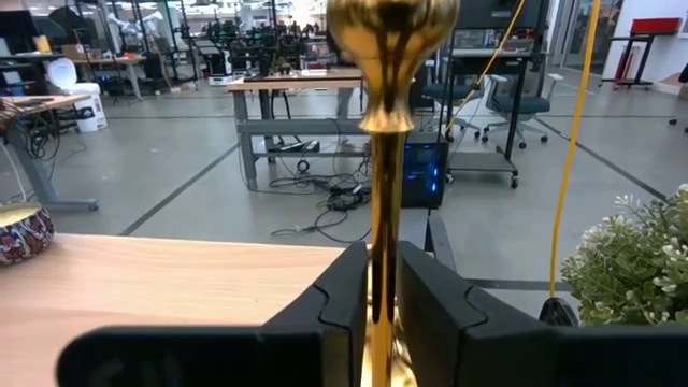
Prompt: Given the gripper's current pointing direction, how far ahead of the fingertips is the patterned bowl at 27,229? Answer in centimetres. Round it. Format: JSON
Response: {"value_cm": 15}

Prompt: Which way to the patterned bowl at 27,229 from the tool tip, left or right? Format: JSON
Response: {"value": "left"}

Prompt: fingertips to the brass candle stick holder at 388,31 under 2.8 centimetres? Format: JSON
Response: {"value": false}

